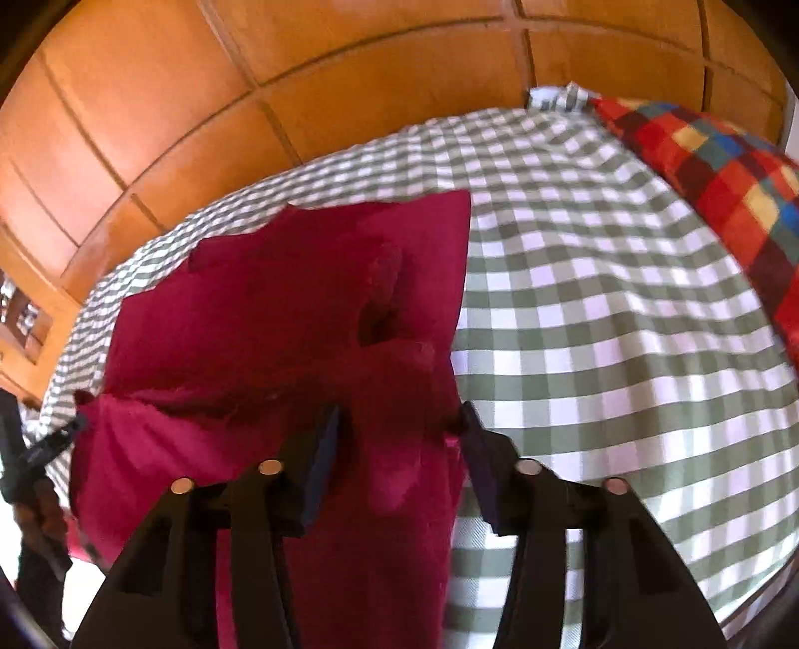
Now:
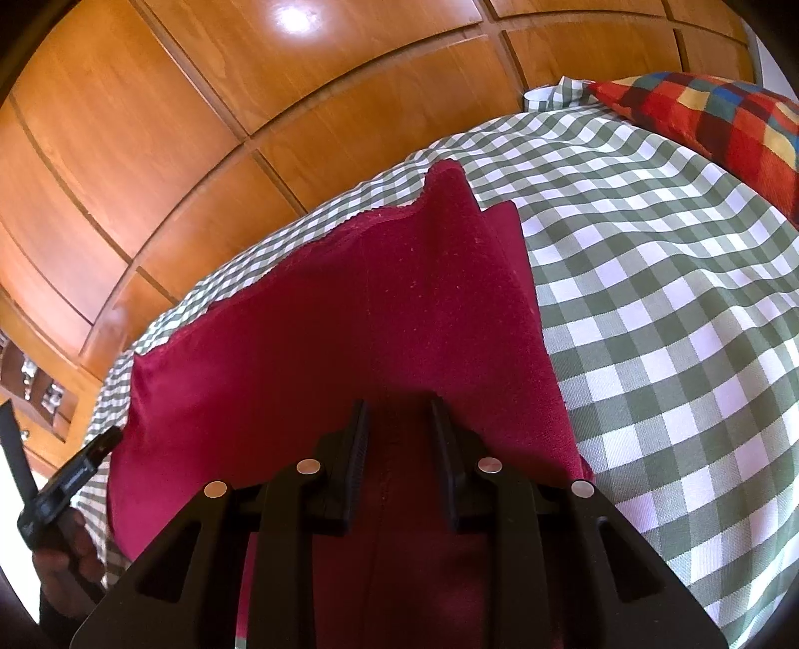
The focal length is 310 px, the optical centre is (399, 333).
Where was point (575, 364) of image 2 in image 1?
[487, 343]
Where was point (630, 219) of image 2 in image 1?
[579, 234]
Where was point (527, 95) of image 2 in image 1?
[532, 92]
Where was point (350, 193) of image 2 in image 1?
[343, 155]
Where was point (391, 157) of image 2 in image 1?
[388, 123]
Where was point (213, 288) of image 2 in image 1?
[204, 223]
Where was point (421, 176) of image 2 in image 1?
[408, 154]
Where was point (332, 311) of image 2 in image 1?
[307, 267]
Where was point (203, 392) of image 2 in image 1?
[191, 320]
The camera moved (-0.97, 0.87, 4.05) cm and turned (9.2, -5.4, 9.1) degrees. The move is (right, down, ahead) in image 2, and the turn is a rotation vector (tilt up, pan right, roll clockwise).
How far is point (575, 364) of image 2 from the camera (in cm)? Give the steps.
Same point in image 1: (487, 343)
Lens distortion: too large to triangulate
Estimated depth ≈ 11.7 cm
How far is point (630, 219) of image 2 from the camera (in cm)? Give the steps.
Same point in image 1: (579, 234)
Lens distortion: too large to triangulate
Estimated depth ≈ 14.3 cm
